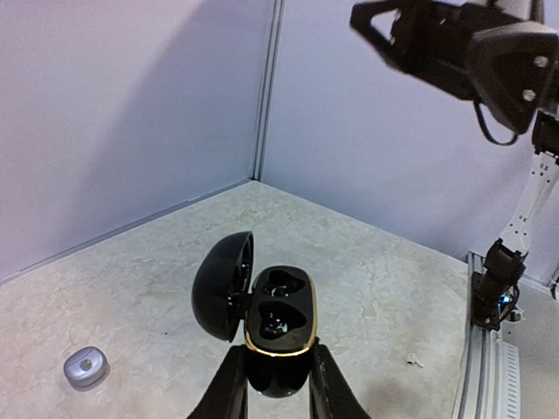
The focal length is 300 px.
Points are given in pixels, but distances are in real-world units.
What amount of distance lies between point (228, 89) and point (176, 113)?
0.619 feet

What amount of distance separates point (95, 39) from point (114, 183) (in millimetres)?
308

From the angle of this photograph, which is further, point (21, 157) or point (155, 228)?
point (155, 228)

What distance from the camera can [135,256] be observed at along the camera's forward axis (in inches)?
21.21

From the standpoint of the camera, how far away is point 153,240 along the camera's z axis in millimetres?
596

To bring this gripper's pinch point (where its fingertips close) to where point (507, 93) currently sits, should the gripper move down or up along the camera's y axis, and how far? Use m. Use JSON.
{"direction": "up", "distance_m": 0.111}

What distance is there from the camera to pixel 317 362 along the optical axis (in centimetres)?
7.9

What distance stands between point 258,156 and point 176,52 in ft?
1.59

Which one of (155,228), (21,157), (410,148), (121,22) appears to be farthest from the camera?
(410,148)

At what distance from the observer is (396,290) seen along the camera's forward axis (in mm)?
550

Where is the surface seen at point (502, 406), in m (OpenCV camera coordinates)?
(0.347, 0.309, 0.291)

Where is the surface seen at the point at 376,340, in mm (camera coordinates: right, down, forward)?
(160, 217, 425)

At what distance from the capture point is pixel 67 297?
0.40m

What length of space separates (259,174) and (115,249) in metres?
0.60

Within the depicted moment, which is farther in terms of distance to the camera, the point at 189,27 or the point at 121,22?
the point at 189,27

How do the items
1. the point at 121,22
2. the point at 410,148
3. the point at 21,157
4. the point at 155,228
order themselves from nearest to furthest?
the point at 21,157 < the point at 121,22 < the point at 155,228 < the point at 410,148

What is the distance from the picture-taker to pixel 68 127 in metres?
0.45

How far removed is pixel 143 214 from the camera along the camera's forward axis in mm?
685

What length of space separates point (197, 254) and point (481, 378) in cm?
57.2

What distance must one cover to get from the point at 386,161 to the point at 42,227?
2.780 ft

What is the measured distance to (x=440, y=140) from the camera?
0.68 m

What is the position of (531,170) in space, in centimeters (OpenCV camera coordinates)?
(46.2, -6.3, 40.1)

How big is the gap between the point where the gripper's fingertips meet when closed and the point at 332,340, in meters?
0.38

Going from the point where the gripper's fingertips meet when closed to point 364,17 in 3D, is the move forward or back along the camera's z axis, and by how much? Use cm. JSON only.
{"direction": "forward", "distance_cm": 5.5}

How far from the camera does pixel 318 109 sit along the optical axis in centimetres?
85.0

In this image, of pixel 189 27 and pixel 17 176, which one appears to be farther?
pixel 189 27

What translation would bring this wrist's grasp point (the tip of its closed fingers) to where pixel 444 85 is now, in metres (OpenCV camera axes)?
(0.119, -0.137, 0.085)
